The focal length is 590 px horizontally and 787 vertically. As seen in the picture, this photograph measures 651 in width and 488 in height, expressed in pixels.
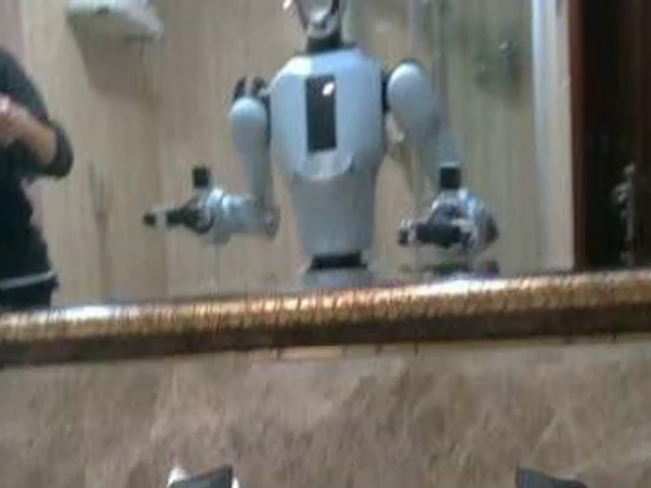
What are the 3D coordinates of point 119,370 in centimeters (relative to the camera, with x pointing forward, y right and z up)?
(68.1, -23.6, -11.0)

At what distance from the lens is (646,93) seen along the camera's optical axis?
1.439m

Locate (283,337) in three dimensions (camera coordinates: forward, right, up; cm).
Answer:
(63.6, -4.5, -7.6)

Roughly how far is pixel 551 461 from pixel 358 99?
0.936m

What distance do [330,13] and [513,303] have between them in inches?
37.77

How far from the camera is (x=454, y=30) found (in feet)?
1.899

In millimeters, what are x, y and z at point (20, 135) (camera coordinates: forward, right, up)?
(1535, -771, 204)

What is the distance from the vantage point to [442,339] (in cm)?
60.7

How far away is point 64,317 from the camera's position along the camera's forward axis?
2.210 ft

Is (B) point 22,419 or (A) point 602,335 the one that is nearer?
(A) point 602,335

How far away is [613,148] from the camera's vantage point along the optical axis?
5.117ft

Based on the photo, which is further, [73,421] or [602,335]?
[73,421]

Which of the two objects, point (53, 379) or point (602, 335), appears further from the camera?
point (53, 379)

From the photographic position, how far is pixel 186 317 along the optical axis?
64.4 cm

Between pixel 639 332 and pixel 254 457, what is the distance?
412 mm

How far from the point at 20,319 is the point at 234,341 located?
0.255m

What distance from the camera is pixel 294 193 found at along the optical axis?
1.452m

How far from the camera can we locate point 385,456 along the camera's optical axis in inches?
24.57

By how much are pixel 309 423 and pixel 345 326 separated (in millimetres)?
92

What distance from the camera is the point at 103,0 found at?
2566 millimetres

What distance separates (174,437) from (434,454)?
0.293m
